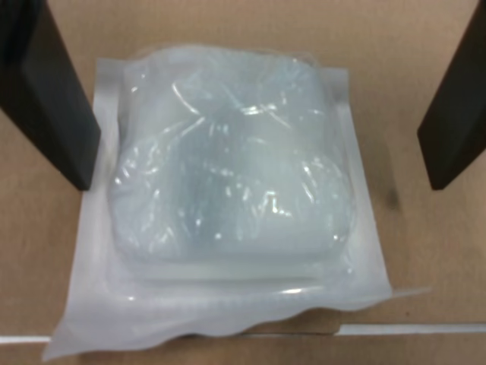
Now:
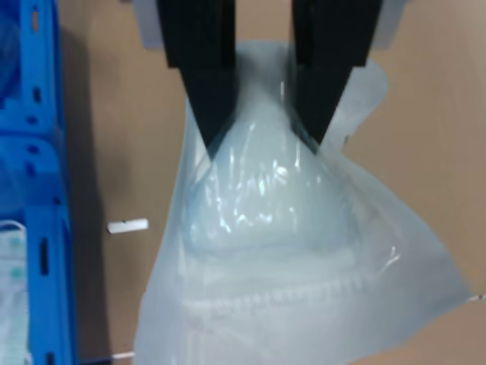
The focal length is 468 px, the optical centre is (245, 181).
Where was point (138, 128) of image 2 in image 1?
out of view
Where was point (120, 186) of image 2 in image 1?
out of view
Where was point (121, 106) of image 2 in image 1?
out of view
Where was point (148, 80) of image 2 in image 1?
out of view
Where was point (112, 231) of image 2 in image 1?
out of view
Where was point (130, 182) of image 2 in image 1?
out of view
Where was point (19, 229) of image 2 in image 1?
out of view
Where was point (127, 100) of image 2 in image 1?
out of view
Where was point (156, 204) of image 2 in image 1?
out of view
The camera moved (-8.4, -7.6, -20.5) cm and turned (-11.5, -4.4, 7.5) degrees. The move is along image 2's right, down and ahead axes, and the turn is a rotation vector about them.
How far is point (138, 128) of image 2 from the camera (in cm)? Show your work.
Same point in image 1: out of view, so can't triangulate
Estimated depth ≈ 35.1 cm
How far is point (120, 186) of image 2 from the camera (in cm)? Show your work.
Same point in image 1: out of view, so can't triangulate
Estimated depth ≈ 33.5 cm
